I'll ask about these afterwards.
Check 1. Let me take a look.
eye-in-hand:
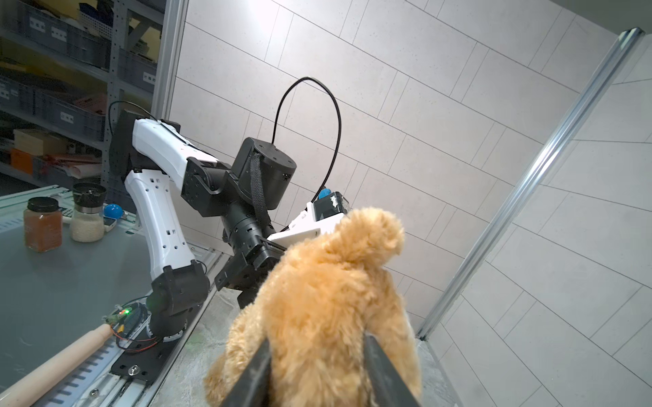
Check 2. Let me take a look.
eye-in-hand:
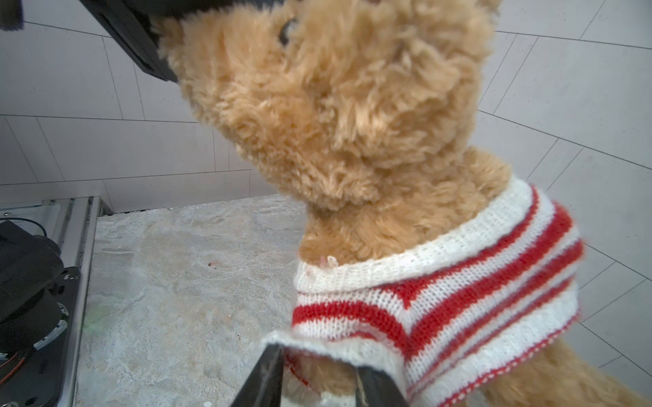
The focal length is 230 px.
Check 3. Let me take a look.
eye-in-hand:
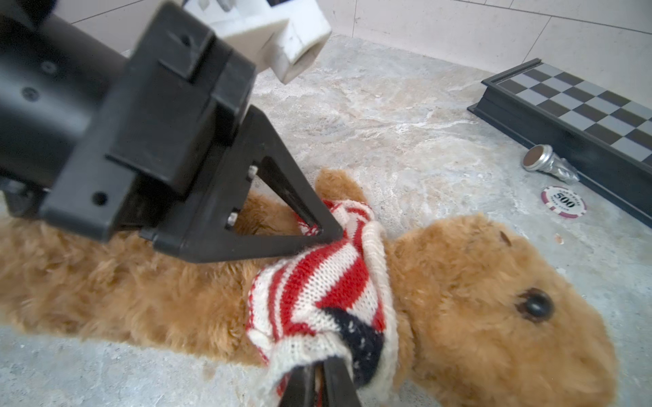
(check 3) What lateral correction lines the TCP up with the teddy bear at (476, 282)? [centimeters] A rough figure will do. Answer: 10 cm to the right
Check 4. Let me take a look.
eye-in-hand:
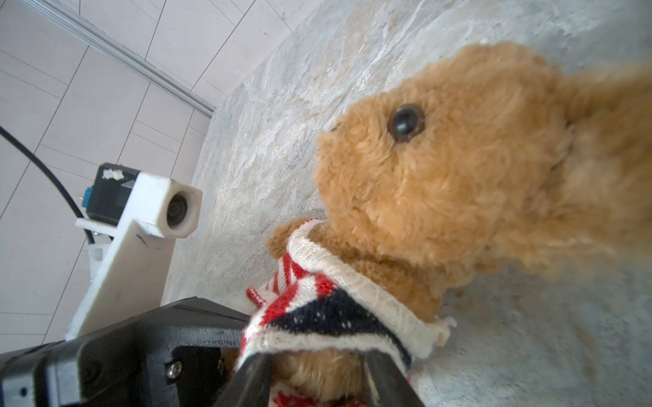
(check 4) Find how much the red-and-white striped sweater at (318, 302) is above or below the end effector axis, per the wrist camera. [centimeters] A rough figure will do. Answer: 3 cm up
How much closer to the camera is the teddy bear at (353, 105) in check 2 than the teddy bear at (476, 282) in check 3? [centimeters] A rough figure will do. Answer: 6 cm
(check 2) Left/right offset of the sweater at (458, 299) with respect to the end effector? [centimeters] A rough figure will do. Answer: 6 cm to the right
